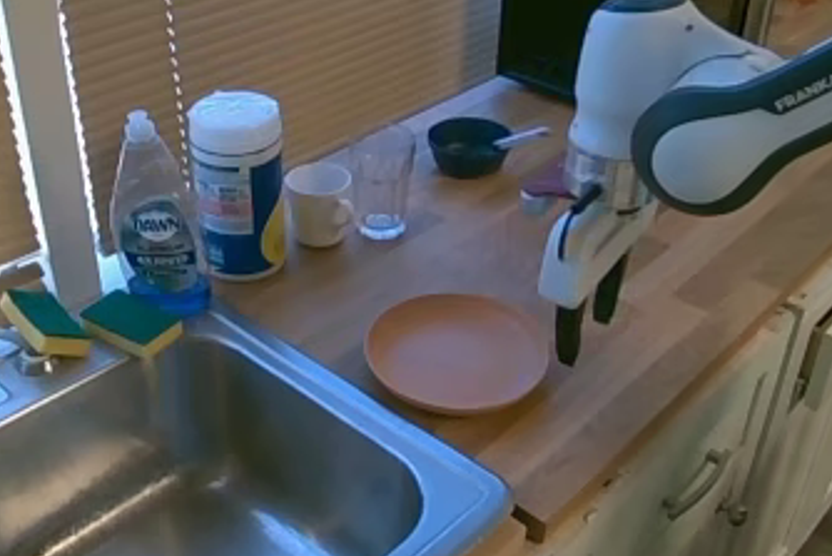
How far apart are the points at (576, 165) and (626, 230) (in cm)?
10.1
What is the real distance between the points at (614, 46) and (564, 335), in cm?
28.4
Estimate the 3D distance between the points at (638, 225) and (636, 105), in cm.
17.9
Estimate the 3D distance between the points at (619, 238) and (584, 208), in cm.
8.8
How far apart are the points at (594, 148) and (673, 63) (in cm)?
9.6
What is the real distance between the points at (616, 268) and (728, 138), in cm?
29.8
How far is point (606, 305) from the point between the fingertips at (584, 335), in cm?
4.3
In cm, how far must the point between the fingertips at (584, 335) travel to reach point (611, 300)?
4.7
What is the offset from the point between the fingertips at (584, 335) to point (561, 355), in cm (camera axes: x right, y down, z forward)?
-3.1, 1.5, -3.4
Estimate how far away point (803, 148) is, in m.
0.70
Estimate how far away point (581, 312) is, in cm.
92.1
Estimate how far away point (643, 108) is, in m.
0.82
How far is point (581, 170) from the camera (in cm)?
87.3
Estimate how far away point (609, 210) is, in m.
0.88
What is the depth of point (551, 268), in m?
0.86
